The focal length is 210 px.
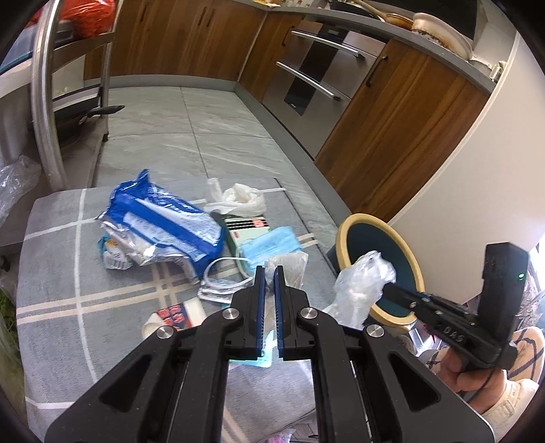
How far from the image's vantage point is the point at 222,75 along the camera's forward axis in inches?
49.57

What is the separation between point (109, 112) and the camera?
0.414 m

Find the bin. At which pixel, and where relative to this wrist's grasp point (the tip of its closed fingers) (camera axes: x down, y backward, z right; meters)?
(342, 235), offset (-0.013, -0.224, 0.129)

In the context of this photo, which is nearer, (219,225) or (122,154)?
(219,225)

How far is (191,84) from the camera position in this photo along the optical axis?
1203mm

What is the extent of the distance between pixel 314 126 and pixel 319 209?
0.357 m

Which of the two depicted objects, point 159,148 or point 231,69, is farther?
point 231,69

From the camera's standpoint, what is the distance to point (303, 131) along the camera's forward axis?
879 millimetres

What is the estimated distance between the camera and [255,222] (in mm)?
317

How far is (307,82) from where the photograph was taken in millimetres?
742

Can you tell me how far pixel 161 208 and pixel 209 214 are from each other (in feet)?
0.248

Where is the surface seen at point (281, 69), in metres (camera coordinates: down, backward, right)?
(-0.846, -0.926, 0.063)

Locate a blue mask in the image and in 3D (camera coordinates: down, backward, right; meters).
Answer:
[273,242], at (0.024, -0.264, 0.004)

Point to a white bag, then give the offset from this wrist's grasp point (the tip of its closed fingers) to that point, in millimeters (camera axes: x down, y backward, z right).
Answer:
[238, 198], offset (-74, -192, -48)

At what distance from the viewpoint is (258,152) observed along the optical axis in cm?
93.7

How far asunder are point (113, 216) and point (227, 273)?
163 mm

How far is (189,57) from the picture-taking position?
1.017m

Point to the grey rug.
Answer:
(68, 273)

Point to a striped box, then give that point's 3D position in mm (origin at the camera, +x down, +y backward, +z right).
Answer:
[249, 227], at (5, -304, -30)

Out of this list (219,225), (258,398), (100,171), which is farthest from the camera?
(100,171)

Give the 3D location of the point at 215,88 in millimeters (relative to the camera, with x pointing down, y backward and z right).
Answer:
(-1031, -1321, -415)

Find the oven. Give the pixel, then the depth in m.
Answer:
(317, 78), 0.742 m

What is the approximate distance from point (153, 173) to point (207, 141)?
32.3cm
